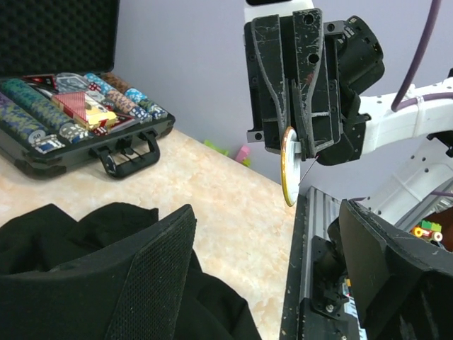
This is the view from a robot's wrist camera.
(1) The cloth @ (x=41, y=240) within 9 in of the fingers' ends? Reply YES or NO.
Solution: NO
